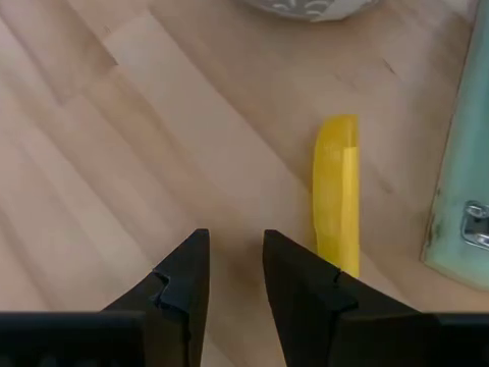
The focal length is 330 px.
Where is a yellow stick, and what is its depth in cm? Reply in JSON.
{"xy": [335, 194], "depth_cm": 10.3}
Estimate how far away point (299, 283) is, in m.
0.076
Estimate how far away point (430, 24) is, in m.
0.124
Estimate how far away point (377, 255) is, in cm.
10.9
